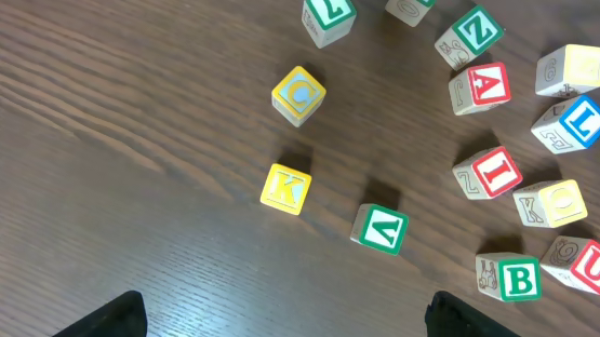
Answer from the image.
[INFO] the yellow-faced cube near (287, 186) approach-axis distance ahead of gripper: 155 mm
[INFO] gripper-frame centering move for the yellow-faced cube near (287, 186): 3 mm to the right / 37 mm down
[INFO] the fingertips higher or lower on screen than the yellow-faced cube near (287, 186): lower
